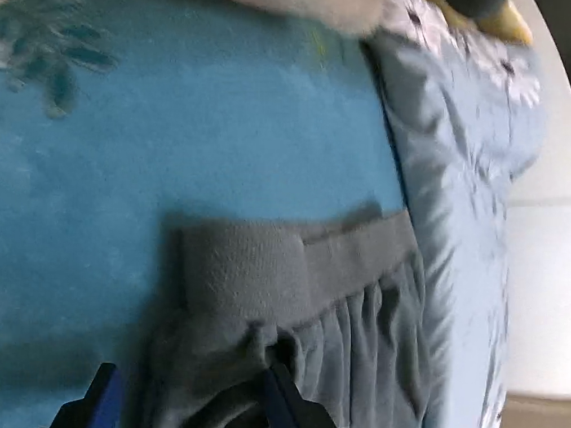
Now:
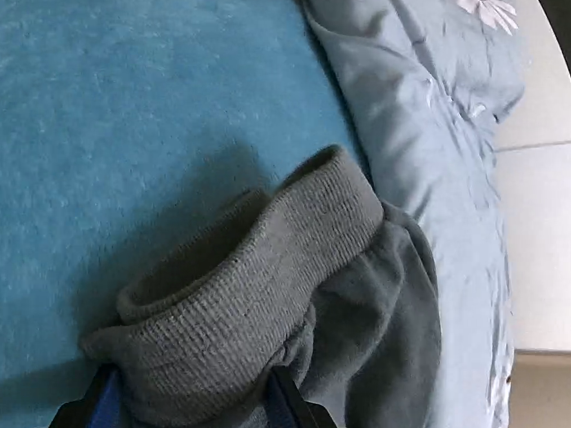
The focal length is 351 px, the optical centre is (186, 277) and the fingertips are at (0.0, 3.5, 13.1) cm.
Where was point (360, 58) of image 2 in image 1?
[419, 149]
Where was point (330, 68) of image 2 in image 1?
[395, 151]
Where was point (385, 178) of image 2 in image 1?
[423, 238]
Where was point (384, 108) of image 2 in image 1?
[430, 189]
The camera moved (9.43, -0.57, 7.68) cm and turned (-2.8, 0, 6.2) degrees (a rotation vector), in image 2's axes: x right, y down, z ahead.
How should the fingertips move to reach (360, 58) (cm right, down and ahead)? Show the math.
Same point in image 1: (419, 149)
Lens distortion: too large to triangulate
Depth by eye ≈ 20.6 cm
Right of the camera ≈ 13.4 cm
Down from the camera ≈ -17.0 cm
From the fingertips = (right, down, depth) - fingertips = (13.4, -17.0, 20.6) - (0.0, 3.5, 13.1) = (13.4, -20.5, 7.5) cm
Between the fingers? no
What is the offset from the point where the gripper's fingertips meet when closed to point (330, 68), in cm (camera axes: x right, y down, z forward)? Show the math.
Same point in image 1: (395, 151)
Lens distortion: too large to triangulate
Depth by eye ≈ 23.4 cm
Right of the camera ≈ 11.9 cm
Down from the camera ≈ -17.3 cm
From the fingertips = (right, down, depth) - fingertips = (11.9, -17.3, 23.4) - (0.0, 3.5, 13.1) = (11.9, -20.8, 10.3) cm
Between the fingers? no
